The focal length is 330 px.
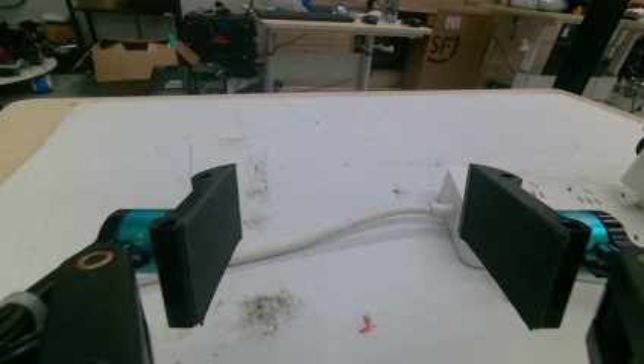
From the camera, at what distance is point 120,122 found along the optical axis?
0.36 m

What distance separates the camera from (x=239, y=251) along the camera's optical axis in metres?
0.22

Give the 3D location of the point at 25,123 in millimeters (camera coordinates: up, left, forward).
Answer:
(65, 330, 363)

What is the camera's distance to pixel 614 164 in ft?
1.23

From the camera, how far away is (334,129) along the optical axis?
15.43 inches

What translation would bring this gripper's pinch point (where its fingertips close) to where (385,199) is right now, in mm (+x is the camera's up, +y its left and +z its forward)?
(-13, -43, 169)

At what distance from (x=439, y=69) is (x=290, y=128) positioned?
257.4 centimetres

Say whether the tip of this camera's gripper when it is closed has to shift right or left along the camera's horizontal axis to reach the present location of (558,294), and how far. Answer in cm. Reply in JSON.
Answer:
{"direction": "right", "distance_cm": 4.4}

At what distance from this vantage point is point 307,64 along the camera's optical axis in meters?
1.93

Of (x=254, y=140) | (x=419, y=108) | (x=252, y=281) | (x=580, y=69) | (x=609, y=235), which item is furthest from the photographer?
(x=580, y=69)

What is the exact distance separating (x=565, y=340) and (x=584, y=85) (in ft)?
5.01

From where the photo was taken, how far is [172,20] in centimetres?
268.0

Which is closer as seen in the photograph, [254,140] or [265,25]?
[254,140]

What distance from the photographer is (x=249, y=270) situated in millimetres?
203

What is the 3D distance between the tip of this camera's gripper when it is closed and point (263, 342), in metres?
0.10

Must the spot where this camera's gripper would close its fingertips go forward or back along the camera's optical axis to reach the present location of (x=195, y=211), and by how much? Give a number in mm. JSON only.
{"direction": "back", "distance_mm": 38}

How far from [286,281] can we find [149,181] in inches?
6.13

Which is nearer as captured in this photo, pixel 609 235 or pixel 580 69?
pixel 609 235

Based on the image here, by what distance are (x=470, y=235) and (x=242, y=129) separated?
0.30 meters

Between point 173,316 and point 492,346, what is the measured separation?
0.17 meters

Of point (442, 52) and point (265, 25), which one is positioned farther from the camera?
point (442, 52)

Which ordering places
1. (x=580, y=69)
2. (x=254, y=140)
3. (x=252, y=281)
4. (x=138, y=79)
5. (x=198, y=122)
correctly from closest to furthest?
(x=252, y=281)
(x=254, y=140)
(x=198, y=122)
(x=580, y=69)
(x=138, y=79)

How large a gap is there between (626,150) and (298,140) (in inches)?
16.26

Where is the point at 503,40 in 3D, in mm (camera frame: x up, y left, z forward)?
(1128, -1436, 2597)

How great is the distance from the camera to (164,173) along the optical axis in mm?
285

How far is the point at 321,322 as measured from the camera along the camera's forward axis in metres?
0.18

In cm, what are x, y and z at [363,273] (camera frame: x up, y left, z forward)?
(-5.8, -2.6, 20.9)
